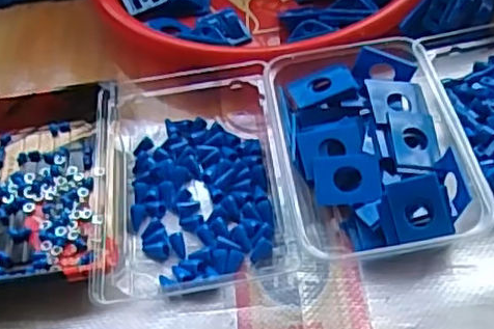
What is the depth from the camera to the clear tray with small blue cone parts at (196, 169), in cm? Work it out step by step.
Edges: (196, 70), (196, 292)
True size across the view ~ 14.6 cm
Size in the image = 292 - 70 = 222 px
Focal length ~ 660 px
Depth = focal length * true size / size in the image = 660 * 14.6 / 222 = 43.4 cm
